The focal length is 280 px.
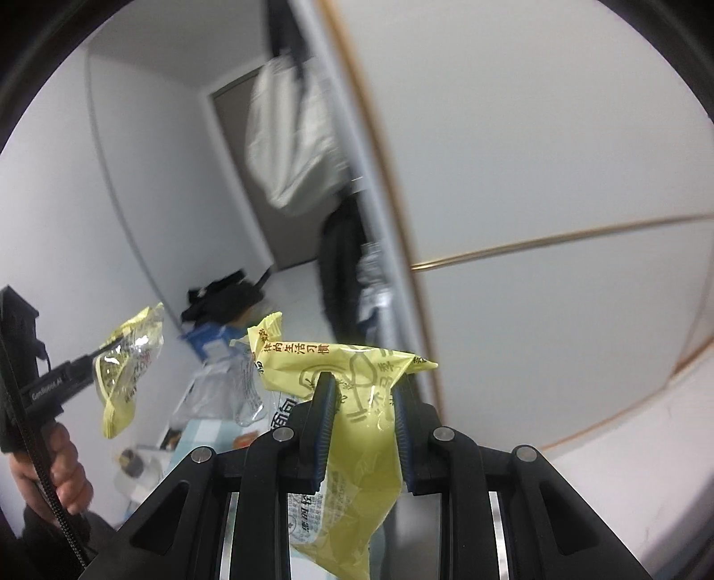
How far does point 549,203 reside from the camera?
0.736 feet

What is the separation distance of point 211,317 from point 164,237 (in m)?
0.616

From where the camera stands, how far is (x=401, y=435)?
84 mm

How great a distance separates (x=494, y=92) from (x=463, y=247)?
0.532 ft

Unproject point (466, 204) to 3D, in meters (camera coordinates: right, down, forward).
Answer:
(0.097, -0.099, 0.235)

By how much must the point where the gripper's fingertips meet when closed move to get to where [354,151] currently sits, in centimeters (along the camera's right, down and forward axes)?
(-0.9, -17.5, 8.4)

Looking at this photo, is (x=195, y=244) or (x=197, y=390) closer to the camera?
(x=197, y=390)

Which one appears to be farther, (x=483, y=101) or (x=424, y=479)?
(x=483, y=101)

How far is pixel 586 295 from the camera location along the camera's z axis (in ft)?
0.924

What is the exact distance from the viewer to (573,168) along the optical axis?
19.8 cm

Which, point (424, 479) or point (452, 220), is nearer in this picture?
point (424, 479)

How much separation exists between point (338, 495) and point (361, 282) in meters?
0.392

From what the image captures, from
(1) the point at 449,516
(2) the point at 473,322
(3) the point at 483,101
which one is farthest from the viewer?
(2) the point at 473,322

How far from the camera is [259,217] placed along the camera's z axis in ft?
7.589

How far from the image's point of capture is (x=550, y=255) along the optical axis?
0.257m

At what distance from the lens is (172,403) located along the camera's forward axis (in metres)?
1.095

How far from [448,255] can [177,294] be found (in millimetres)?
1575

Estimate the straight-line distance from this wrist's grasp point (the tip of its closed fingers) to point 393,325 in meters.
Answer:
0.335

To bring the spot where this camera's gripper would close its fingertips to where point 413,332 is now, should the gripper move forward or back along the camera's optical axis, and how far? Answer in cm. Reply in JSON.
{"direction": "forward", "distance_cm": 18.8}

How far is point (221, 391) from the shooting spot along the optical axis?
42.45 inches

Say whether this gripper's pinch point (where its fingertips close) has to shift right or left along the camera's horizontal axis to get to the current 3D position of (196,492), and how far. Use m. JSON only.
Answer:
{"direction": "left", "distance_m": 0.043}

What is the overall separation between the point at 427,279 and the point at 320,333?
48.09 inches

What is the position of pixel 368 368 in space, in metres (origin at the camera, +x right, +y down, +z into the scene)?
(0.002, 0.025, 0.115)

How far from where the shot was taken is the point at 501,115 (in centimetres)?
18.1

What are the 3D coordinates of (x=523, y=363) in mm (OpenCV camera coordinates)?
(232, 79, 349)

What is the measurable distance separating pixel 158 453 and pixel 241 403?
48.0 cm

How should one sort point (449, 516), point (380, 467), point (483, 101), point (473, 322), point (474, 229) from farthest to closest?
1. point (473, 322)
2. point (474, 229)
3. point (483, 101)
4. point (380, 467)
5. point (449, 516)
